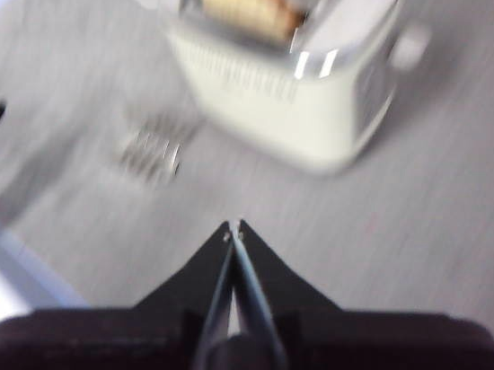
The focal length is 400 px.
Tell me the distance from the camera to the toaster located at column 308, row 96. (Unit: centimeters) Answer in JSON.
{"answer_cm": 38.0}
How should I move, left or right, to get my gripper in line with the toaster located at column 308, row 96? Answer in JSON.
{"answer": "right"}
